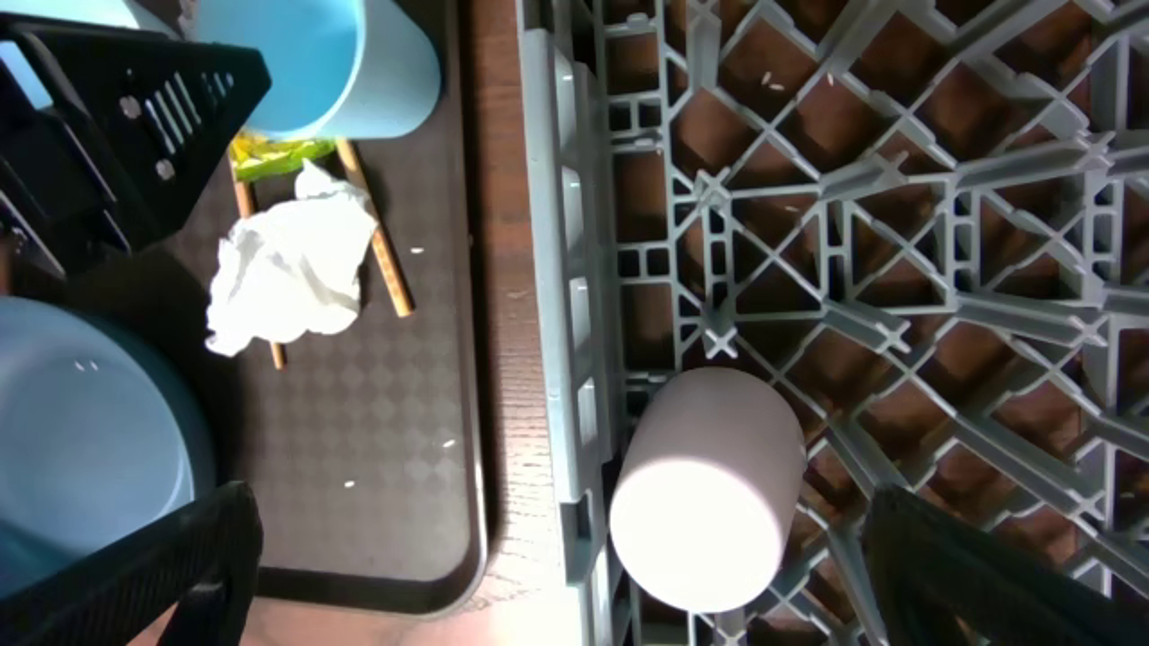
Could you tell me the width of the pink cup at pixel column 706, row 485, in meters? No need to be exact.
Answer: about 0.06 meters
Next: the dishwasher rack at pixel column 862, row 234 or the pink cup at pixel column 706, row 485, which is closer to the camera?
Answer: the pink cup
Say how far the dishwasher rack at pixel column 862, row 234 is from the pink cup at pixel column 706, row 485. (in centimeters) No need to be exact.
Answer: about 14 centimeters
